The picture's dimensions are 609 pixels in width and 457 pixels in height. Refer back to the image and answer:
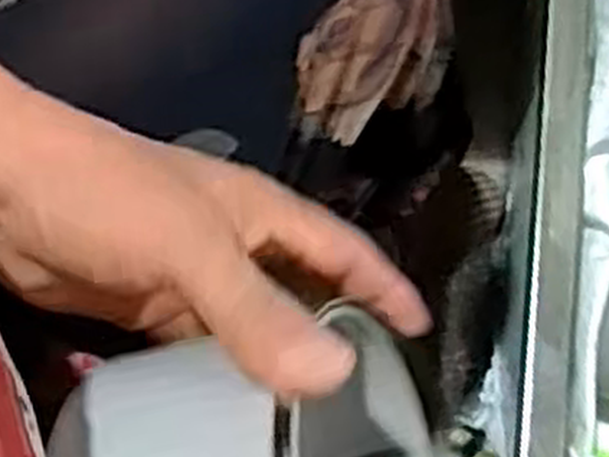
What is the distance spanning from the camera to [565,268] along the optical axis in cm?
54.3

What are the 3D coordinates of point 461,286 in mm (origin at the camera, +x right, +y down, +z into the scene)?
(112, 41, 778)

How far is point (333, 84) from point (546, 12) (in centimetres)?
25.7

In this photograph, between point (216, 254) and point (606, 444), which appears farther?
point (606, 444)

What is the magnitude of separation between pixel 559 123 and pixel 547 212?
50 mm

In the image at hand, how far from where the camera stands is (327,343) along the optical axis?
26.8 cm

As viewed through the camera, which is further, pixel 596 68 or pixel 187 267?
pixel 596 68

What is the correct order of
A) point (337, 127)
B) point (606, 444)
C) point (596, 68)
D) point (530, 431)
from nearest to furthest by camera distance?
point (337, 127)
point (530, 431)
point (596, 68)
point (606, 444)

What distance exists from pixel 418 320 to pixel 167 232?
11.5cm

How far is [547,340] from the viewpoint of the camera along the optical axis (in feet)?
1.75

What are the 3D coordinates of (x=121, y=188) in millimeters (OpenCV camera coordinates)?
(-48, -11, 285)

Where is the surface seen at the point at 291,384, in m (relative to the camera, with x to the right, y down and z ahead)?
(-0.003, 0.039, 0.269)

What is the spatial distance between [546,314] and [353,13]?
230mm

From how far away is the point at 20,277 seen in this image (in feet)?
1.03

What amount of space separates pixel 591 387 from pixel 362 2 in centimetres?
30.9

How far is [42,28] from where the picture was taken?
1.229 feet

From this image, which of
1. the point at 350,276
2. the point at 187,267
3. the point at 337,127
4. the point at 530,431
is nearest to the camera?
the point at 187,267

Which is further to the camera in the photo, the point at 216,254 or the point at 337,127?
the point at 337,127

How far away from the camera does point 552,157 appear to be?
562 millimetres

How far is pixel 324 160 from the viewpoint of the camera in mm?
408

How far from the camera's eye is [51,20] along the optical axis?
1.228 ft

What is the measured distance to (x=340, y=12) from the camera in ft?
1.19
